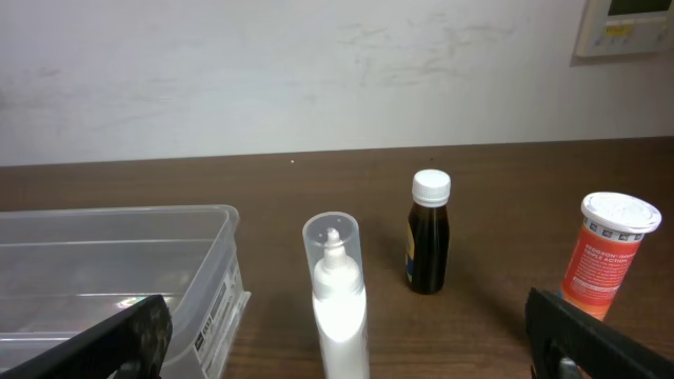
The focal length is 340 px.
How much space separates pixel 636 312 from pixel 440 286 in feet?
0.520

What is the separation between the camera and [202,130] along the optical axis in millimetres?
632

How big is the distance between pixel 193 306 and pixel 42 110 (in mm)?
659

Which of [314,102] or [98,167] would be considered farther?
[98,167]

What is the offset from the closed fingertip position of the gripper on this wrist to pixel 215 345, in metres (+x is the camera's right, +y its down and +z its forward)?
(-0.086, 0.080, 0.152)

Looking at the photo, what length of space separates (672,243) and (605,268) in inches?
9.72

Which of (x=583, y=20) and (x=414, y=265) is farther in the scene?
(x=583, y=20)

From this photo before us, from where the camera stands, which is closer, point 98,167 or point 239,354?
point 239,354

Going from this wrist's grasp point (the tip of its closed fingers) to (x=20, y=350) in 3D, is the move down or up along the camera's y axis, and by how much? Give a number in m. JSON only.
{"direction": "down", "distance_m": 0.058}

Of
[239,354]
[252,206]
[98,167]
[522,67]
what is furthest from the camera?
[98,167]

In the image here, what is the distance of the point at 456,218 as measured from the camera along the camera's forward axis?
420 mm

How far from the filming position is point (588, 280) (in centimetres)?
20.8

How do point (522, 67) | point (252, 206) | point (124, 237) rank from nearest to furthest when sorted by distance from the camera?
point (124, 237), point (252, 206), point (522, 67)

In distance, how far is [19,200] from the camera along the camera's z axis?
1.808 ft

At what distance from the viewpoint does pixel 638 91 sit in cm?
55.3

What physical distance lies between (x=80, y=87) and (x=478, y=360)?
733 millimetres

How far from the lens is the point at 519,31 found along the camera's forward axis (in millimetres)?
522

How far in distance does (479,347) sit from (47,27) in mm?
764

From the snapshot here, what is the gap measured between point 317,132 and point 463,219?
31.1 centimetres

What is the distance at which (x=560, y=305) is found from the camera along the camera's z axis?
0.076 m

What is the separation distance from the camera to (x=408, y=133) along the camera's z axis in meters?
0.612

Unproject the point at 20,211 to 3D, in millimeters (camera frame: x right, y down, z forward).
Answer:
(-483, 35, 522)

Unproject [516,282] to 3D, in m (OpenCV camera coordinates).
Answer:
(0.173, 0.090, 0.322)

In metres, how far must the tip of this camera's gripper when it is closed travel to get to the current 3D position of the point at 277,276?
0.271

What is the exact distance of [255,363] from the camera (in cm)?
27.0

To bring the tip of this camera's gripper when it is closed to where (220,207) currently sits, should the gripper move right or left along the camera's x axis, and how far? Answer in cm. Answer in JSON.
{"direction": "left", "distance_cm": 9.4}

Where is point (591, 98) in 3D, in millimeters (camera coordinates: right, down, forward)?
(428, -149, 563)
